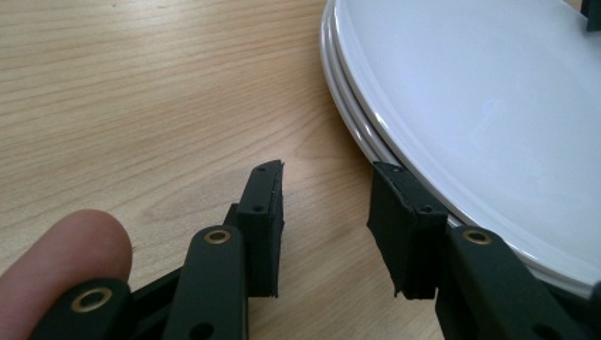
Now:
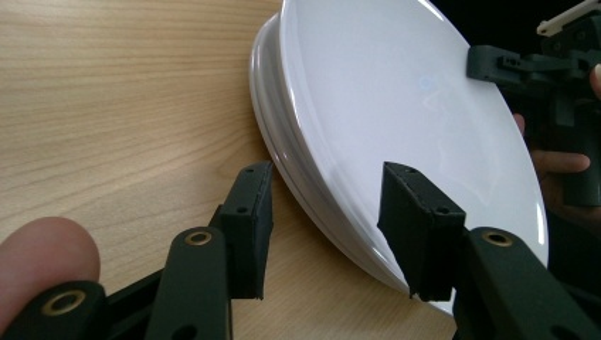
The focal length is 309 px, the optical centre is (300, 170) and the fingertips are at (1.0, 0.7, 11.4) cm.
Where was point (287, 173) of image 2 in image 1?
[368, 148]
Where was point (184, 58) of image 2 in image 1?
[256, 44]
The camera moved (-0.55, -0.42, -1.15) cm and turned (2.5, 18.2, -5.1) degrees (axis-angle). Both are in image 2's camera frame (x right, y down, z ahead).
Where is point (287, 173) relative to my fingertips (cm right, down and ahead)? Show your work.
Match in image 1: (368, 148)
Lens distortion: small
With the camera's turn undone = (368, 148) rotated by (-2.5, -18.2, 5.1) degrees = (270, 164)
Parallax in x = 270 − 287 = -17 px
Pixels from centre = 270 − 300 = -30 px
Depth = (focal length × move right − pixels from centre × move ahead) / parallax = (309 × (-0.55) − (-30) × (-1.15)) / (-17) = (-169.95 − 34.5) / (-17) = -204.45 / (-17) = 12.0 cm
Right of the camera = (x − centre x) × depth / focal length = (287 − 300) × 12.0 / 309 = -0.5 cm
Down from the camera = (y − centre y) × depth / focal length = (173 − 170) × 12.0 / 309 = 0.1 cm
Offset = (right, down, depth) − fingertips = (-0.5, 0.1, 12.0) − (1.0, 0.7, 11.4) = (-1.5, -0.6, 0.6) cm
Between the fingers? maybe
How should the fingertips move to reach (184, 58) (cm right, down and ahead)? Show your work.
Match in image 1: (256, 44)
Lens distortion: small
With the camera's turn undone = (256, 44) rotated by (-2.5, -18.2, 5.1) degrees = (162, 40)
Parallax in x = 162 − 184 = -22 px
Pixels from centre = 162 − 300 = -138 px
Depth = (focal length × move right − pixels from centre × move ahead) / parallax = (309 × (-0.55) − (-138) × (-1.15)) / (-22) = (-169.95 − 158.7) / (-22) = -328.65 / (-22) = 14.9 cm
Right of the camera = (x − centre x) × depth / focal length = (184 − 300) × 14.9 / 309 = -5.6 cm
Down from the camera = (y − centre y) × depth / focal length = (58 − 170) × 14.9 / 309 = -5.4 cm
Offset = (right, down, depth) − fingertips = (-5.6, -5.4, 14.9) − (1.0, 0.7, 11.4) = (-6.6, -6.1, 3.5) cm
Between the fingers? no
